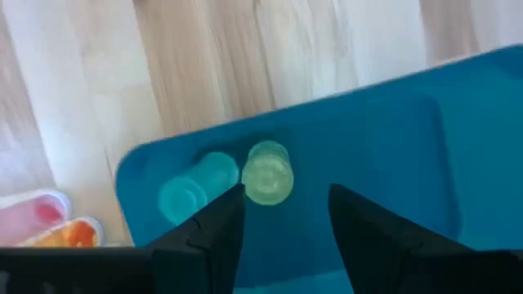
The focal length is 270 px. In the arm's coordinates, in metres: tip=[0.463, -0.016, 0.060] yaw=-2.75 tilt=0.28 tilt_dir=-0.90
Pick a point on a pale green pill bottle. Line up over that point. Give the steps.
Pale green pill bottle: at (267, 176)
Where the gripper would land: (289, 191)
Gap right in the picture ≈ -0.009 m
Gap up in the picture ≈ 0.006 m
Picture right, in the arm's axes = (cos(yaw), sin(yaw)) = (cos(-2.75), sin(-2.75)) = (-0.924, -0.382)
Picture up, in the arm's axes = (-sin(yaw), cos(yaw)) = (0.382, -0.924)
Move = gap right * picture right + gap up * picture up = -0.009 * (-0.924, -0.382) + 0.006 * (0.382, -0.924) = (0.011, -0.002) m
Goal = tip + move = (0.463, -0.016) + (0.011, -0.002) = (0.474, -0.018) m
Distance to move = sqrt(0.011^2 + (-0.002)^2) = 0.011 m
Lined up already (within 0.02 m)? 0.011 < 0.02, so yes
